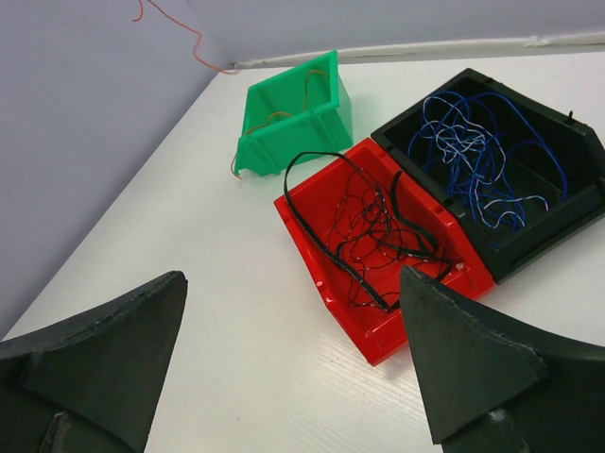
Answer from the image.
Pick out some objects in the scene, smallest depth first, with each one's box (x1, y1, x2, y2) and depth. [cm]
1. black plastic bin: [372, 69, 605, 283]; 28.8 cm
2. red plastic bin: [274, 139, 494, 365]; 29.9 cm
3. black cable: [284, 152, 452, 311]; 35.3 cm
4. blue wire: [407, 91, 568, 232]; 37.3 cm
5. white wire: [421, 96, 549, 229]; 37.7 cm
6. green plastic bin: [233, 51, 353, 176]; 56.0 cm

